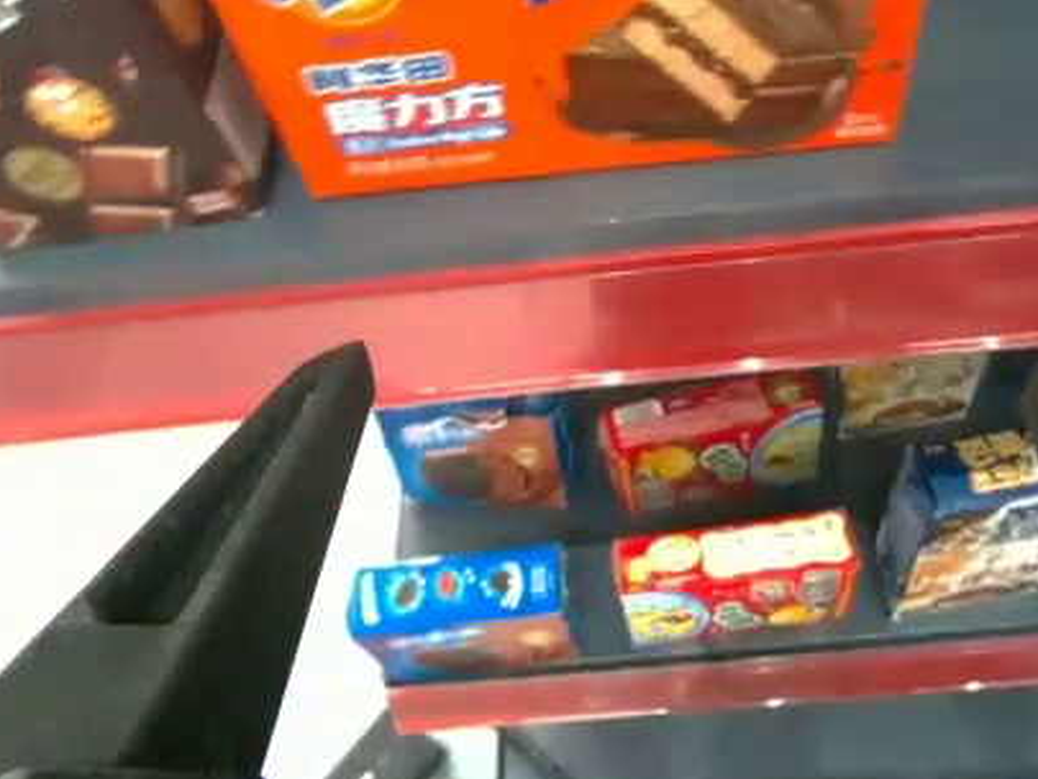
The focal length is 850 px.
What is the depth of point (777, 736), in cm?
97.1
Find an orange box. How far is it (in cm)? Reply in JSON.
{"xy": [457, 70], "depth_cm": 22.0}
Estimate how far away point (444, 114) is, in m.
0.23
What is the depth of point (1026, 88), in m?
0.25
